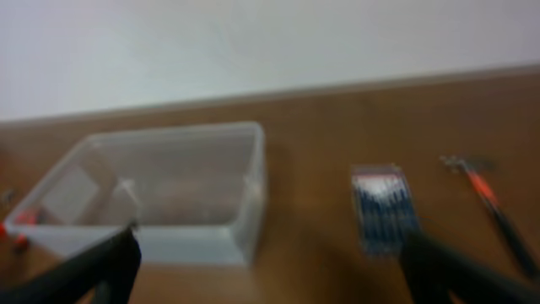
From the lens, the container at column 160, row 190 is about 471 millimetres away.
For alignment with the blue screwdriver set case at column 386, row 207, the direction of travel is right.
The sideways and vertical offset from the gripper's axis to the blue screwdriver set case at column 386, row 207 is 157 millimetres to the right and 149 millimetres down.
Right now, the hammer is 385 millimetres from the gripper tips.
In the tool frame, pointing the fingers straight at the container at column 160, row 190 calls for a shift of 187 millimetres to the left and 187 millimetres down.
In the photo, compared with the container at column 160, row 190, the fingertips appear lower.
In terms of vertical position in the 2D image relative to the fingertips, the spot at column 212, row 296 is further down.
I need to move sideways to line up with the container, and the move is 187 millimetres to the left.
